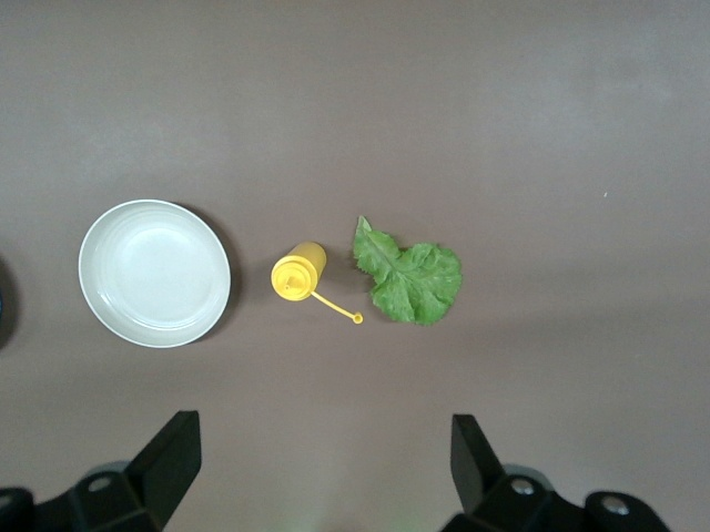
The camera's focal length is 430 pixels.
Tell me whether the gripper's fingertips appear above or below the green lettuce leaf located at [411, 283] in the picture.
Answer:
below
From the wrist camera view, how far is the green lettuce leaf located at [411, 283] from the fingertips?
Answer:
16.2 inches
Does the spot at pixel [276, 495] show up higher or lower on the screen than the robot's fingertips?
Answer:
lower
